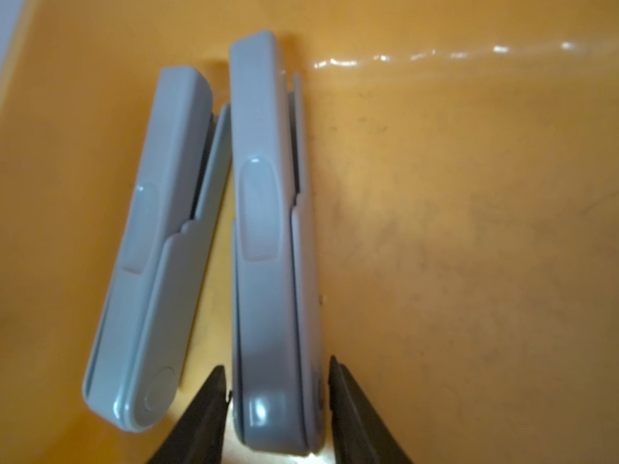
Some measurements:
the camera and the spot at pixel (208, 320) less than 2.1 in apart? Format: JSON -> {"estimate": false}
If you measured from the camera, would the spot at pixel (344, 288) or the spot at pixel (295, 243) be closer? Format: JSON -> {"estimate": "spot at pixel (295, 243)"}
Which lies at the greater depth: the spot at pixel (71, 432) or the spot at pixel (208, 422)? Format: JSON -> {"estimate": "spot at pixel (71, 432)"}
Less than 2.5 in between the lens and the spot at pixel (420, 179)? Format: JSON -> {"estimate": false}
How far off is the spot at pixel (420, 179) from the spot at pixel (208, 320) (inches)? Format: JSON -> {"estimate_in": 4.5}
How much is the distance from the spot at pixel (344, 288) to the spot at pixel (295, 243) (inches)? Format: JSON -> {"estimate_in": 1.4}
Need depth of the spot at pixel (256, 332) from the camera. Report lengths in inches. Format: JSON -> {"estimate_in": 3.4}
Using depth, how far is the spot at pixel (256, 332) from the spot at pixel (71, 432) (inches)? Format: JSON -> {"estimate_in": 4.4}
